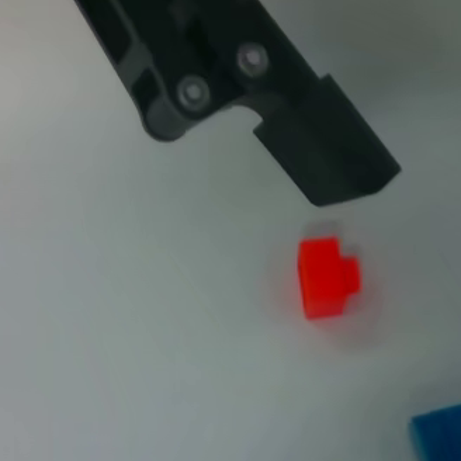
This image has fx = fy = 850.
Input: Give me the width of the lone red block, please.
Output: 16 mm.
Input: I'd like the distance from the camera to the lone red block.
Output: 201 mm.
